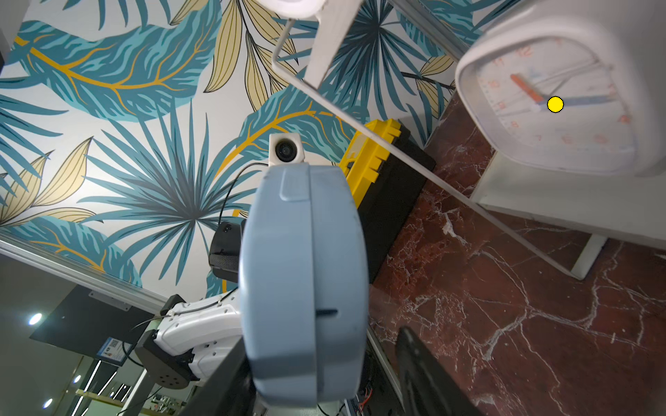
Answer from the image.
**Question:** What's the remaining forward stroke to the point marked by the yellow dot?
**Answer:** 74 mm.

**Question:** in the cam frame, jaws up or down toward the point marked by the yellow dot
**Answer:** Up.

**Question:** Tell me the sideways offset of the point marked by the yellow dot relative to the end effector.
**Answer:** Right by 122 mm.

